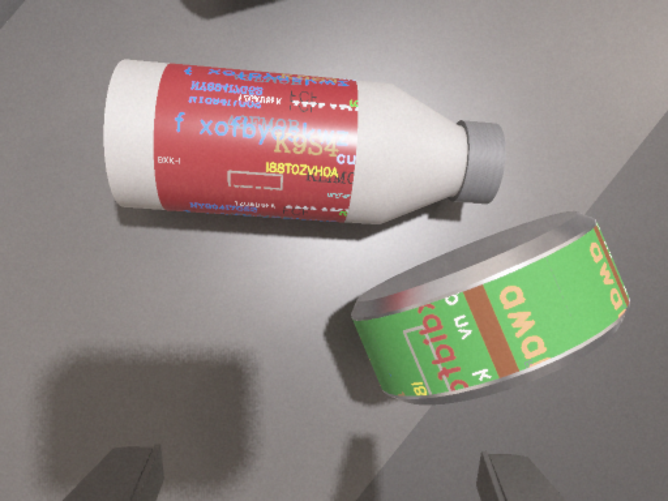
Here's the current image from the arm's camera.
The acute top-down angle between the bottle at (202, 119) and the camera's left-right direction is 3°.
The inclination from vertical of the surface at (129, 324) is 90°.
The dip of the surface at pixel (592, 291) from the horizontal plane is 25°.
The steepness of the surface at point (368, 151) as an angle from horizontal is 11°.
